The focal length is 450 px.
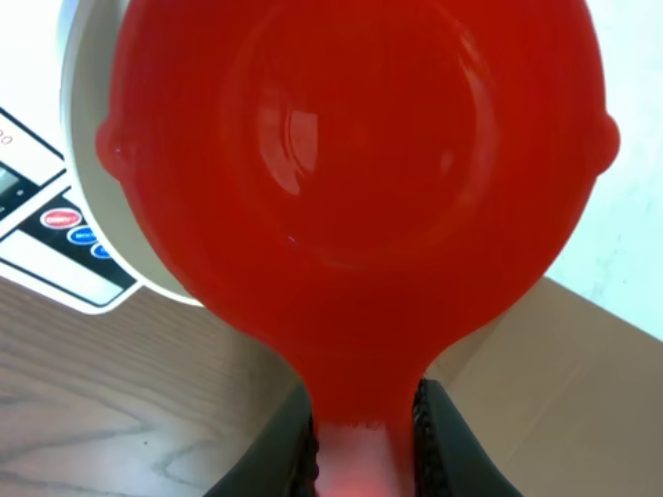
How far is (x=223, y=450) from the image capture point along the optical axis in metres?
0.453

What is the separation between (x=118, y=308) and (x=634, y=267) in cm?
71.6

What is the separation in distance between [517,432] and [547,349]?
17.1cm

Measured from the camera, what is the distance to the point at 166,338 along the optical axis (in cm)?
32.8

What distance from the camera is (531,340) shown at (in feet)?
2.869

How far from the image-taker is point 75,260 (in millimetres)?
236

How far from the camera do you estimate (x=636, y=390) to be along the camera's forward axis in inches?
29.78

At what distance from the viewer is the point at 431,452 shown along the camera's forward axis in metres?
0.071

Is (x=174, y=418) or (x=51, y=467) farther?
(x=174, y=418)

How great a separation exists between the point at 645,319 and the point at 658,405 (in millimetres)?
150

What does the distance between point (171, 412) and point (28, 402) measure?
0.112m

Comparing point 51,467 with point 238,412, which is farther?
point 238,412

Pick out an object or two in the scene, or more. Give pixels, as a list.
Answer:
- empty red scoop (358, 181)

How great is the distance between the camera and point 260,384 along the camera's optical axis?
436mm

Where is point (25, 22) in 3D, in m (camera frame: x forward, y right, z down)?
(0.172, -0.110, -0.082)

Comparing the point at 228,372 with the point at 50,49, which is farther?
the point at 228,372

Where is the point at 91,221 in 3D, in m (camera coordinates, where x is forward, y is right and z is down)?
(0.139, -0.070, -0.008)

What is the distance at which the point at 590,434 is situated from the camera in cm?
75.6
